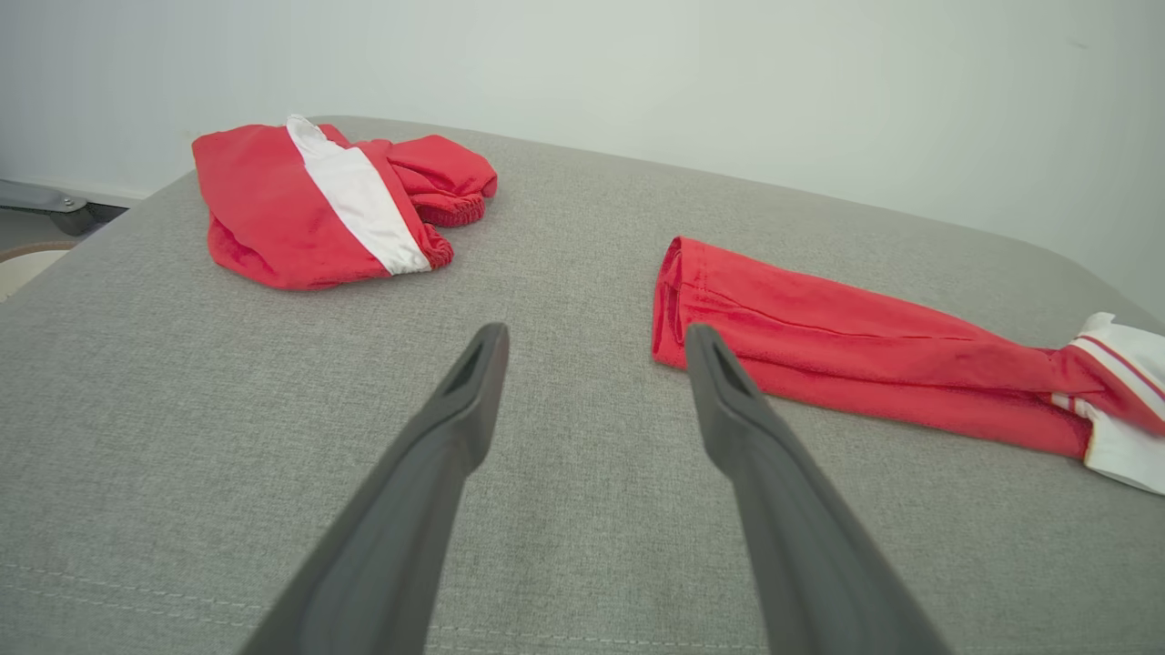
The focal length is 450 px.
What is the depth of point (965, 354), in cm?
27.1
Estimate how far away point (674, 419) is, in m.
0.246
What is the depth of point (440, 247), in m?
0.277
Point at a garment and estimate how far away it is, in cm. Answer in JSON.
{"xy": [317, 226], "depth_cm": 26.6}
